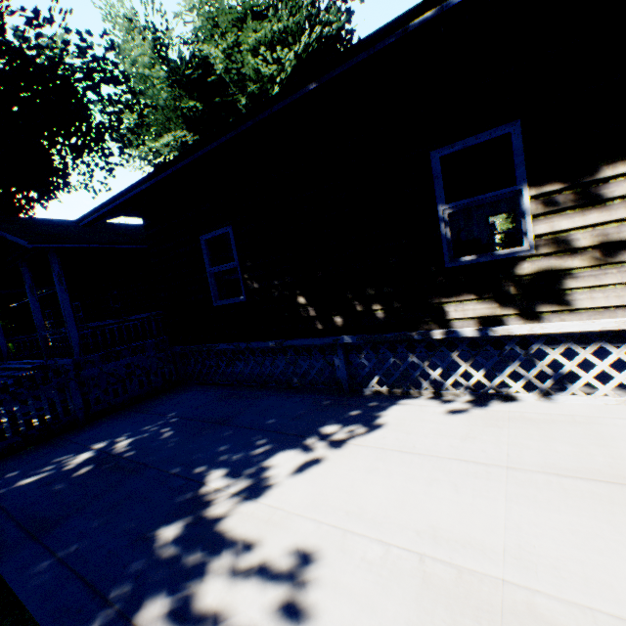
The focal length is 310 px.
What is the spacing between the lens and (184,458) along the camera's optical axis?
4.34 m

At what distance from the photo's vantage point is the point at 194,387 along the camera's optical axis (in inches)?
313

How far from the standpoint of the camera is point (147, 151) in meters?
31.7

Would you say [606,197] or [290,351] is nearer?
[606,197]

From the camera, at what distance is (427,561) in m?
2.21

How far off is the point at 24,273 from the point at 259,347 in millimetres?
9581

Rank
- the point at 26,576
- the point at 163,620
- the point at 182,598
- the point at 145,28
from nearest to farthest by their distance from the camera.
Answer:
the point at 163,620
the point at 182,598
the point at 26,576
the point at 145,28

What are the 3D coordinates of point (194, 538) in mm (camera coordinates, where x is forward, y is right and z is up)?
(2818, -1070, -2030)

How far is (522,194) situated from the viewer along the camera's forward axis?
12.6 ft

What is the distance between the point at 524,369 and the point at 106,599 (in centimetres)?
610

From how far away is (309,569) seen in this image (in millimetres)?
2307

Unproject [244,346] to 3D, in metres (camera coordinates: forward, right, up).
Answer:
(6.75, -1.49, -0.73)

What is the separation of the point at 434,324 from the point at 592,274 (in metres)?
1.86

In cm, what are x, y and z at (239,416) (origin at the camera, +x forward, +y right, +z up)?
(552, -130, -182)

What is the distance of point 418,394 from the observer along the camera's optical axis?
5047mm

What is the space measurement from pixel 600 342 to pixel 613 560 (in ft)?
8.63

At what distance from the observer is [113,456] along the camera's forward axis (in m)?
4.80

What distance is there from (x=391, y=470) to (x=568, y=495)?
57.6 inches

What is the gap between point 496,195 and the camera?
3980mm

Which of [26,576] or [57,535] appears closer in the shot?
[26,576]

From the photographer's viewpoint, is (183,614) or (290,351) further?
(290,351)

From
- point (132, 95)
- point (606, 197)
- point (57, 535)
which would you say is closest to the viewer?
point (57, 535)

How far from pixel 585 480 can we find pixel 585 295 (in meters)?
2.11
